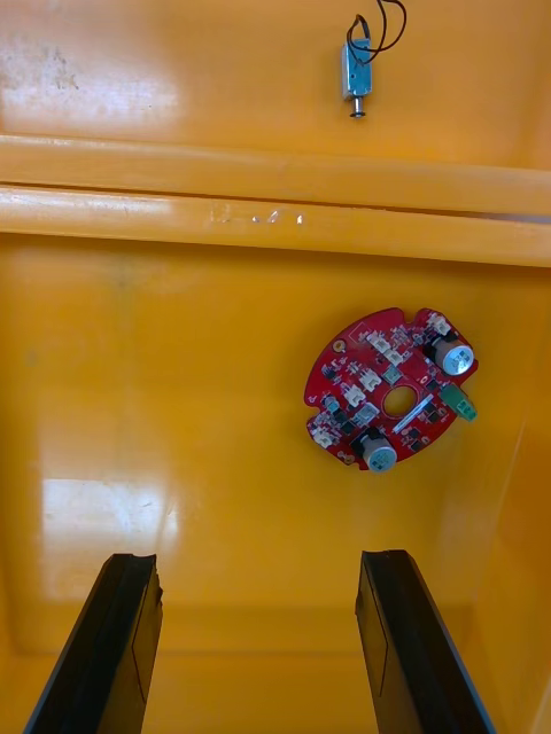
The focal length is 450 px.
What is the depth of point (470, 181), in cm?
15.1
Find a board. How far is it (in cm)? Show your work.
Position in the image: (389, 388)
Edges: (307, 432), (466, 341)
Size in pixels = √((466 − 307)² + (432 − 341)²) = 183 px
Physical size ≈ 9.0 cm
Depth = focal length × physical size / size in pixels = 450 × 9.0 / 183 = 22.1 cm
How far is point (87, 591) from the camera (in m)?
0.28
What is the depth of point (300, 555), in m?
0.28
